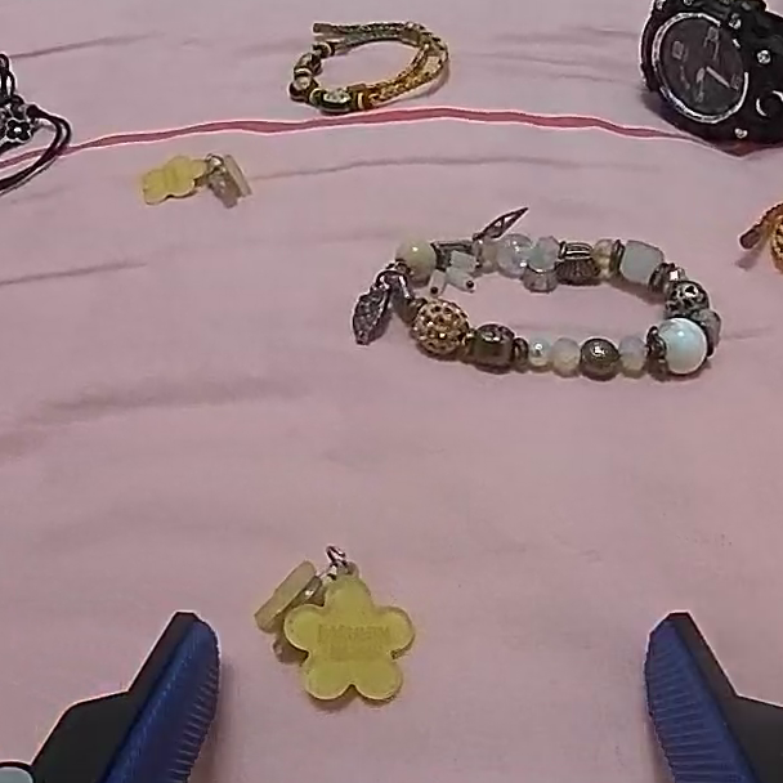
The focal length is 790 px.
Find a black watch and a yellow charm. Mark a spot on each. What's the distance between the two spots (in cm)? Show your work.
Black watch: pixel (732, 71), depth ≈ 21.5 cm
Yellow charm: pixel (352, 640), depth ≈ 12.6 cm
Difference in the image plane ≈ 18.3 cm
Depth difference = 21.5 - 12.6 = 8.9 cm
Straight-line distance = √(difference in the image plane² + depth difference²) = √(18.3² + 8.9²) = 20.3 cm
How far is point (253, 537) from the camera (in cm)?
14.1
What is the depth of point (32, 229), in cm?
20.5
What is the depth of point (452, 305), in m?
0.169
